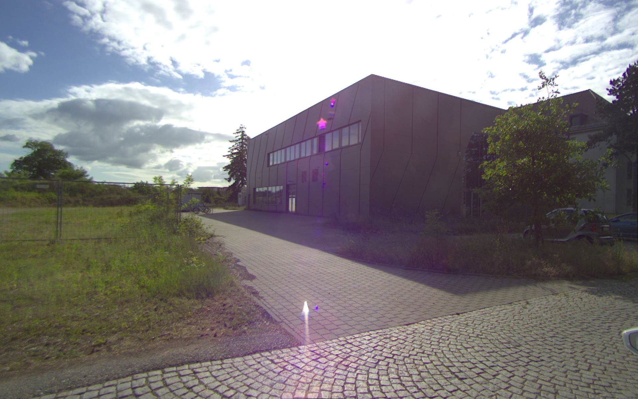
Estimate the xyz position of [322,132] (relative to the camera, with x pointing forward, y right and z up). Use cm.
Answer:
(3005, 9, 608)

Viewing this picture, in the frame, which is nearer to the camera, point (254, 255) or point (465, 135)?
point (254, 255)

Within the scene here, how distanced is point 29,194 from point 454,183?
2165 inches

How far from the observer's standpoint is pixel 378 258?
8.31 metres

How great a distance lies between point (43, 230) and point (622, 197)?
59844mm

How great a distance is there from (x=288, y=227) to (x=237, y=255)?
7776 mm

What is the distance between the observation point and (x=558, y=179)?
31.9 feet

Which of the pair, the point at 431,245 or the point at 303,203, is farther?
the point at 303,203

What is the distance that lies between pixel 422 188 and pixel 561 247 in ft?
52.7

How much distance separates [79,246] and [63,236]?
5.80 ft

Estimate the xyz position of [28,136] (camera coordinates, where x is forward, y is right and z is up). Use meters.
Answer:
(70.81, -63.41, 13.68)

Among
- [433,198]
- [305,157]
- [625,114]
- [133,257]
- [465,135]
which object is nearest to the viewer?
[133,257]

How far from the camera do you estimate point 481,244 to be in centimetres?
947

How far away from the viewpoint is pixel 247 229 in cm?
1418

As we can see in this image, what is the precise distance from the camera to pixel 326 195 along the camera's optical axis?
27.7 metres

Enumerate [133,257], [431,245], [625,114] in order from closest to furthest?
1. [133,257]
2. [431,245]
3. [625,114]

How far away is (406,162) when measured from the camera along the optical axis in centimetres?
2459

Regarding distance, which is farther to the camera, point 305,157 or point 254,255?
point 305,157

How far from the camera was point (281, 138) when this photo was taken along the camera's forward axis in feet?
121

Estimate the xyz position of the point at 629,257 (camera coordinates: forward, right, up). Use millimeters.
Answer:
(8812, 8305, -1430)

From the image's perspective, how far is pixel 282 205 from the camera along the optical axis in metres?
36.1

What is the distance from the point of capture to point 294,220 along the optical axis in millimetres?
18969

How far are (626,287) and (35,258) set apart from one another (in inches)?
468
